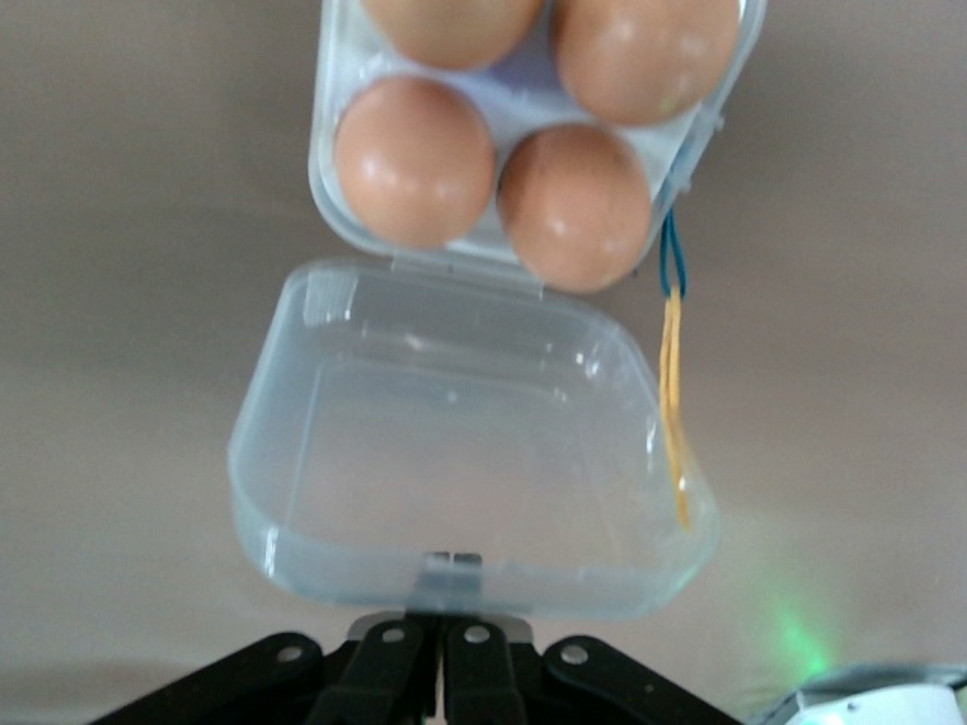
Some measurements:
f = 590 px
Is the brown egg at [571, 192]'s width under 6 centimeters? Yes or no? yes
